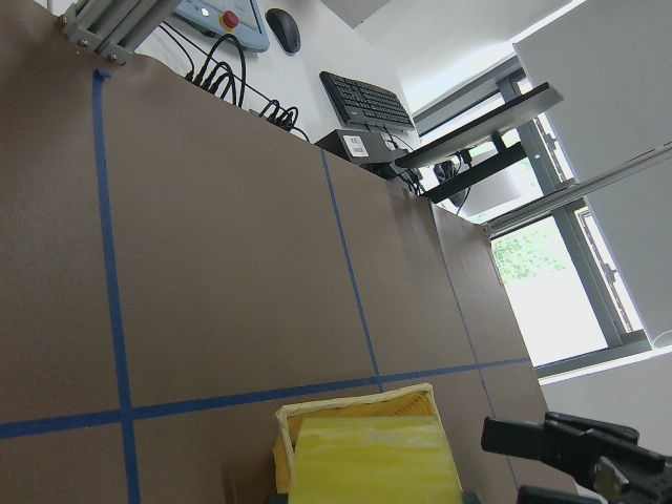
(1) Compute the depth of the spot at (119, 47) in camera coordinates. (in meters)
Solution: 0.515 m
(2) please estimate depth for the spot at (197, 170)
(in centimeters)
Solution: 57.8 cm
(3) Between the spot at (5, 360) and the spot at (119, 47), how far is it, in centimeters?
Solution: 34.0 cm
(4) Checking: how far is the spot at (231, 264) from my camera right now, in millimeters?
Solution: 565 mm
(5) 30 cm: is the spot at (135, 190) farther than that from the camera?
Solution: yes
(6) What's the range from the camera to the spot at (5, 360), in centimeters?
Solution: 34.5 cm
